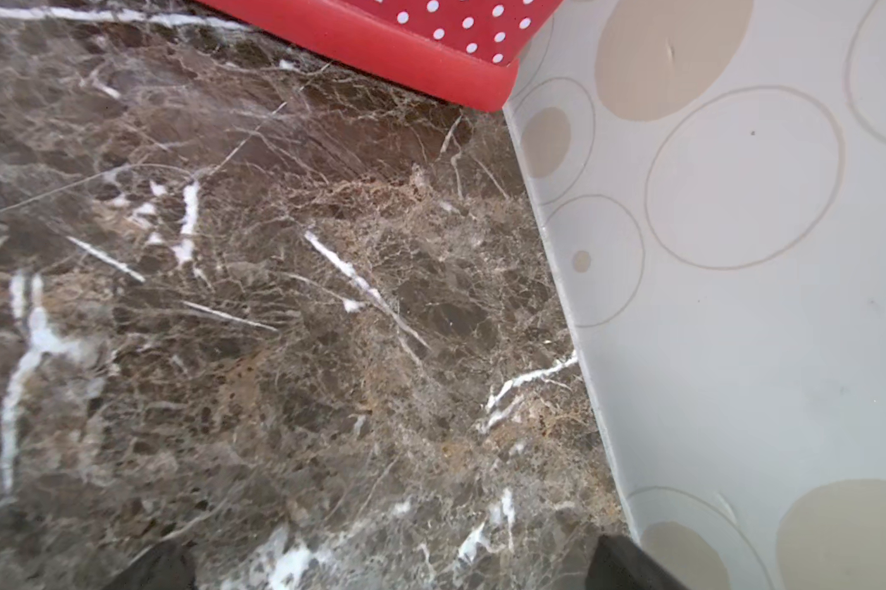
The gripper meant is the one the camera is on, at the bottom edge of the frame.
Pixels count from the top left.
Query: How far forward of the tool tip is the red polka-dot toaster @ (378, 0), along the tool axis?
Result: Something like 20.9 cm.
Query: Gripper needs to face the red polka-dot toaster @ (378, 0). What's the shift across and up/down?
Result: Roughly 1.0 cm to the left and 12.8 cm up.
